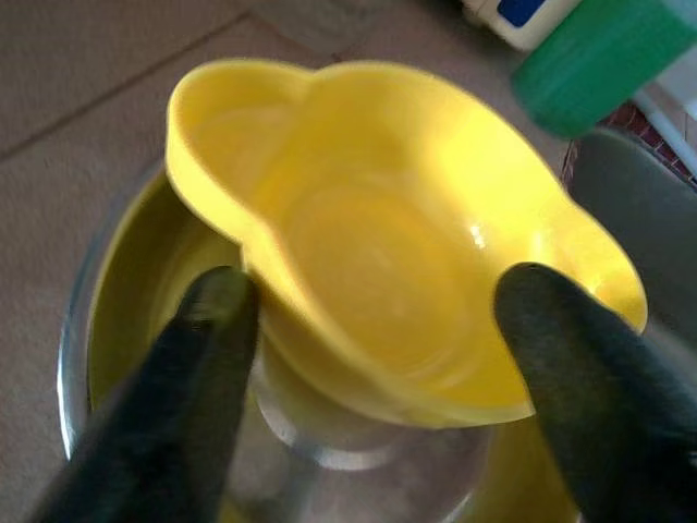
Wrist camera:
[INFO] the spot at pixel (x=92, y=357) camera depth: 12 centimetres.
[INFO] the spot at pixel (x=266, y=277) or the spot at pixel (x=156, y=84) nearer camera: The spot at pixel (x=266, y=277).
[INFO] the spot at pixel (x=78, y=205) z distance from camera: 14 centimetres.
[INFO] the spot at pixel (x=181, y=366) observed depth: 6 centimetres.
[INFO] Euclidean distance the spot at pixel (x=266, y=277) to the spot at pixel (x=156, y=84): 12 centimetres.
